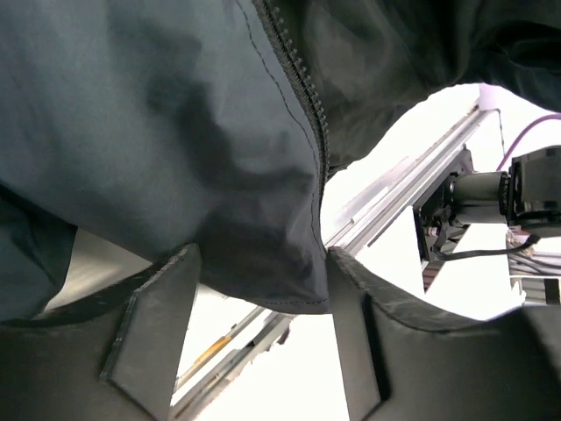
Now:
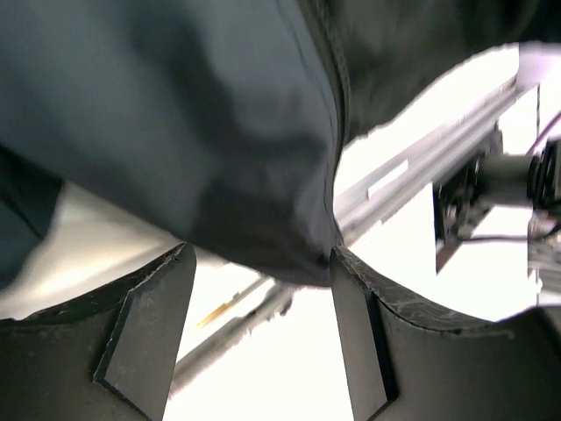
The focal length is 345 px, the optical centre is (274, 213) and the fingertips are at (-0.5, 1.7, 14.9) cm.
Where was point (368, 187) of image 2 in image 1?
[353, 214]
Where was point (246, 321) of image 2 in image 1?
[246, 354]
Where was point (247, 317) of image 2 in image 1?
[247, 350]
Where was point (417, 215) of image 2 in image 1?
[400, 237]
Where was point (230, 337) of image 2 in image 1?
[231, 370]
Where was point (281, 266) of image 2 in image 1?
[277, 294]
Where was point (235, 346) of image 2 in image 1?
[237, 377]
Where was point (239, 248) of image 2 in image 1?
[236, 279]
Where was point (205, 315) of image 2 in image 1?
[205, 349]
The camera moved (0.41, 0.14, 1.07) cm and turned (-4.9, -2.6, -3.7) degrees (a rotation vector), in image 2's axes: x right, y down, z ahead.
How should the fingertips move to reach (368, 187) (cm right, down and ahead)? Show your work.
Same point in image 1: (353, 214)
Lens distortion: small
Corrected for the turn = (353, 214) rotated by (4.9, 2.6, 3.7) degrees = (371, 190)
Parallax in x = 371 - 368 = 3 px, too small to triangulate
Depth: about 27.9 cm
Right of the camera = (x - centre x) * depth / focal length = (368 - 274) * 27.9 / 345 = 7.6 cm
Down from the camera = (y - centre y) * depth / focal length = (187 - 213) * 27.9 / 345 = -2.1 cm
From the fingertips = (right, down, depth) - fingertips = (7.6, -2.1, 27.9) - (-0.5, 1.7, 14.9) = (8.1, -3.8, 13.0) cm
Between the fingers? no
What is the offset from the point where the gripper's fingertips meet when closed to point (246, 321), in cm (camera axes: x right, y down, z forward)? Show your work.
Same point in image 1: (246, 354)
Lens distortion: small
Corrected for the turn = (246, 354) rotated by (4.9, 2.6, 3.7) degrees = (255, 319)
Parallax in x = 255 - 246 = 9 px, too small to triangulate
Depth: about 20.5 cm
Right of the camera = (x - centre x) * depth / focal length = (246 - 274) * 20.5 / 345 = -1.7 cm
Down from the camera = (y - centre y) * depth / focal length = (321 - 213) * 20.5 / 345 = 6.4 cm
From the fingertips = (right, down, depth) - fingertips = (-1.7, 6.4, 20.5) - (-0.5, 1.7, 14.9) = (-1.2, 4.7, 5.6) cm
Between the fingers? no
